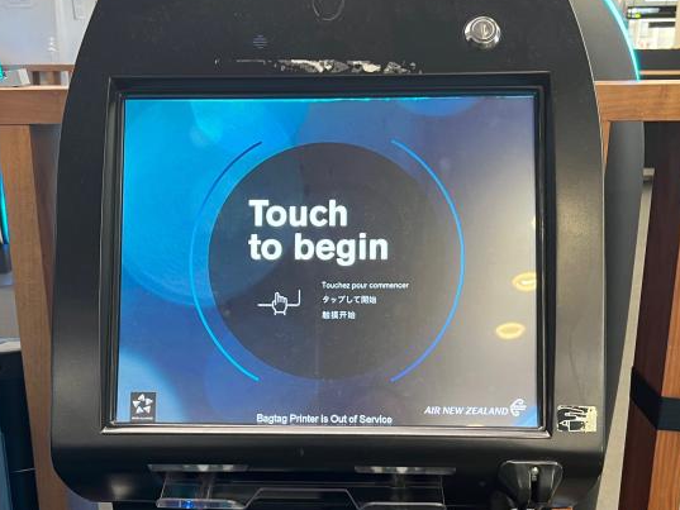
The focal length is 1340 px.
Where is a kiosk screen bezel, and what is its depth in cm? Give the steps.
Location: (353, 93)
Endpoints: (99, 252), (555, 206)
Apparent size = √((555 − 99)² + (252 − 206)²) = 458 px
True size ≈ 43.3 cm
Depth = focal length × true size ÷ apparent size = 1340 × 43.3 ÷ 458 = 126.7 cm
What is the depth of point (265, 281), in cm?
127.8
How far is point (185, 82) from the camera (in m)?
1.274
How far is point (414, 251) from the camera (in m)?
1.269
